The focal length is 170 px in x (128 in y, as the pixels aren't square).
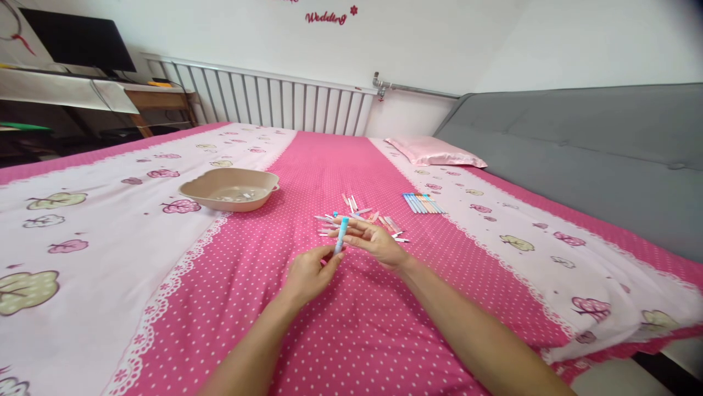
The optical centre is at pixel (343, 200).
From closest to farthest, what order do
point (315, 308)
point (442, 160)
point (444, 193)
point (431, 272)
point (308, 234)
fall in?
point (431, 272) → point (315, 308) → point (308, 234) → point (444, 193) → point (442, 160)

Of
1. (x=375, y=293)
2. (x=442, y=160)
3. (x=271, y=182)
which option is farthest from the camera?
(x=442, y=160)

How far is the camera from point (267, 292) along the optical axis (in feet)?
0.94

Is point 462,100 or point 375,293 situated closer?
point 375,293

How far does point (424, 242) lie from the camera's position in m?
0.46

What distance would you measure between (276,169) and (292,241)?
51.1 centimetres

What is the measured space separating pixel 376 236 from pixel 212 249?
0.33 metres

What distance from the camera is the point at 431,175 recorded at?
983 millimetres

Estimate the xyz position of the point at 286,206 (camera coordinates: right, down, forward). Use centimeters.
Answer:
(-17.2, 2.4, 52.6)

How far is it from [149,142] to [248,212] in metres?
0.92

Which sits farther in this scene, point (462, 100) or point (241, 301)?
point (462, 100)

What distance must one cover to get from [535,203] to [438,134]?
4.247 ft

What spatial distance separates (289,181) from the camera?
2.207 feet

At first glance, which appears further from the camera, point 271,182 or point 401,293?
point 271,182

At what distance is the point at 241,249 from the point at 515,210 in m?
0.98

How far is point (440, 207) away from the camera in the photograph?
64.2cm

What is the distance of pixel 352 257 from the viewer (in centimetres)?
37.9

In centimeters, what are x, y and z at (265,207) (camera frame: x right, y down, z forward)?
(-22.3, 2.9, 50.2)

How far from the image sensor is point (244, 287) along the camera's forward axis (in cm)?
28.9

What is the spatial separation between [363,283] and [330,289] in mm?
63

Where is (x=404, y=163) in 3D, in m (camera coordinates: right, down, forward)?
(0.399, -0.311, 1.115)

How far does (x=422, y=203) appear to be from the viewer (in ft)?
2.12

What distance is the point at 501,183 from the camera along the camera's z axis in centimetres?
97.0
